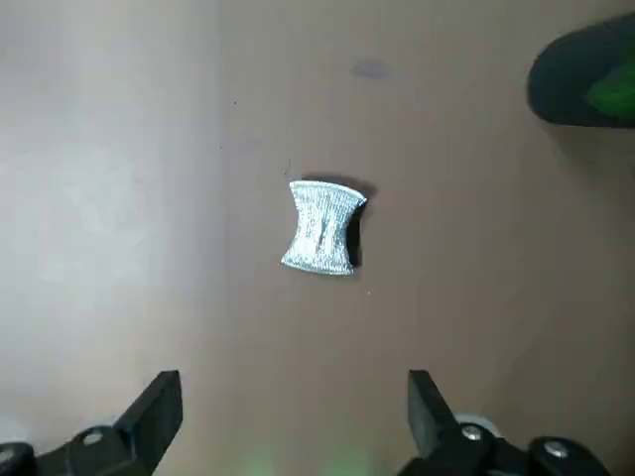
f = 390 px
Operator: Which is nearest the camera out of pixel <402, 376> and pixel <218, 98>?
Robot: Pixel <218, 98>
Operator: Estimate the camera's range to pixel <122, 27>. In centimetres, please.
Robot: Approximately 43.2 cm
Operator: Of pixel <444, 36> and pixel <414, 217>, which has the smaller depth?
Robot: Pixel <444, 36>
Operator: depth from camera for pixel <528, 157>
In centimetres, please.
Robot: Approximately 45.8 cm
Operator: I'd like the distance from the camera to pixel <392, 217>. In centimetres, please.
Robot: Approximately 48.7 cm
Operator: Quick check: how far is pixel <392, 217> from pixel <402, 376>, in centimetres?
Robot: Approximately 24.3 cm
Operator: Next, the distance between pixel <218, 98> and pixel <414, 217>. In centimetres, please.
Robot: Approximately 27.8 cm
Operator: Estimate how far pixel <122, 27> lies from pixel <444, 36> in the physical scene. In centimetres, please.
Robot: Approximately 36.1 cm
